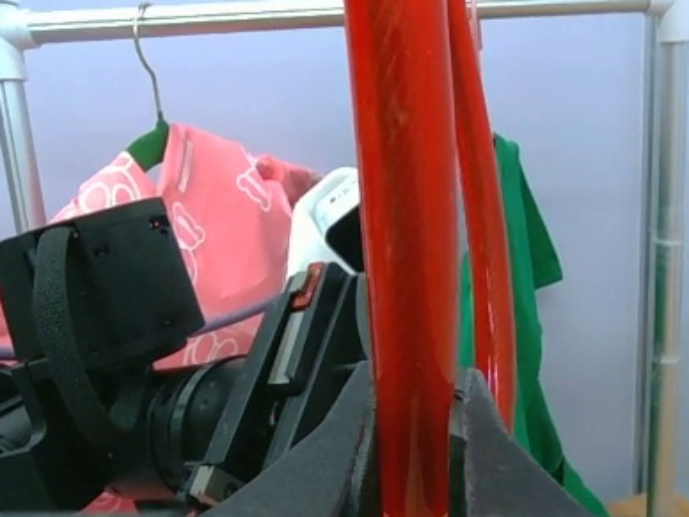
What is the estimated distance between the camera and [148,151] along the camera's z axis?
55.3cm

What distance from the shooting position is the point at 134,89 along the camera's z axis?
71.2 cm

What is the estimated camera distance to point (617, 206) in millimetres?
855

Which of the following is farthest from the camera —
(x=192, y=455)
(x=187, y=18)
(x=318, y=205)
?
(x=187, y=18)

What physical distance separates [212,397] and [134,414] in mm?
42

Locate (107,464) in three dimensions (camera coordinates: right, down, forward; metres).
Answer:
(-0.097, 0.086, 0.331)

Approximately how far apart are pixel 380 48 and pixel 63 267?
9.99 inches

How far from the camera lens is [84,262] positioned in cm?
32.4

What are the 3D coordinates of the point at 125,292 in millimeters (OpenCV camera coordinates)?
(-88, 14, 330)

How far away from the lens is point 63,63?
27.54 inches

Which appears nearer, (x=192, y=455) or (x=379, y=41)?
(x=379, y=41)

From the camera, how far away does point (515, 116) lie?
31.81 inches

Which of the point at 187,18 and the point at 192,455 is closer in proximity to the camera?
the point at 192,455

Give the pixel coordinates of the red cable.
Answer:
(409, 221)

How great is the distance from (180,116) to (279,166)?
0.405 feet

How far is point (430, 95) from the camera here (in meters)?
0.09

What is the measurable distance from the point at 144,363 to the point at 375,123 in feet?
0.86

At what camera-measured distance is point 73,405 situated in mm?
311
